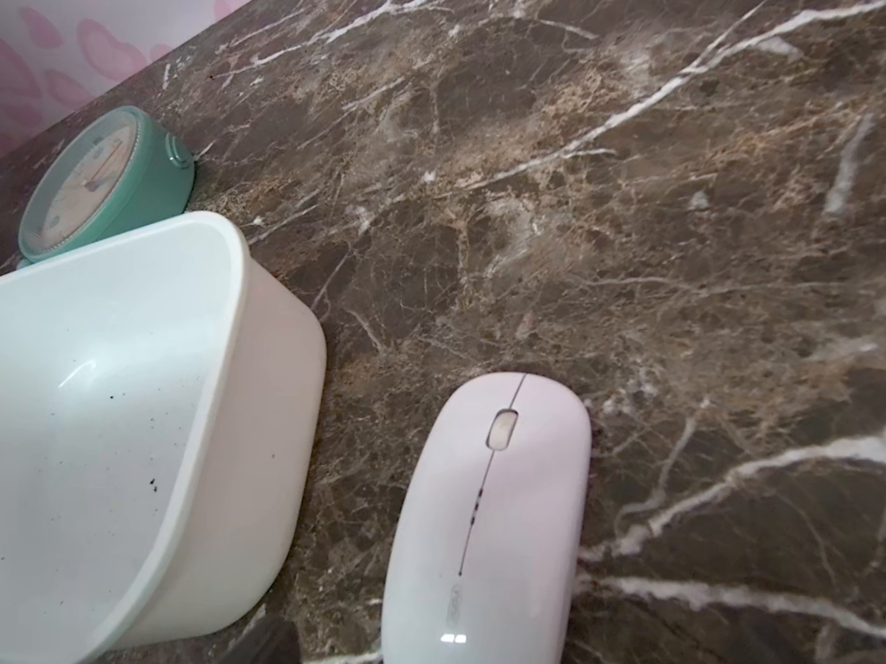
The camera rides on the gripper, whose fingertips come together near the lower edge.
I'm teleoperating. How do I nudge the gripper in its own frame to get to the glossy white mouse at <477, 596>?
0.8 centimetres left, 3.2 centimetres down, 3.7 centimetres forward
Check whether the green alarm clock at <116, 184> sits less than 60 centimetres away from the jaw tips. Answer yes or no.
yes
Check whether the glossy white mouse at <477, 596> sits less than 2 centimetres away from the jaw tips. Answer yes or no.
no
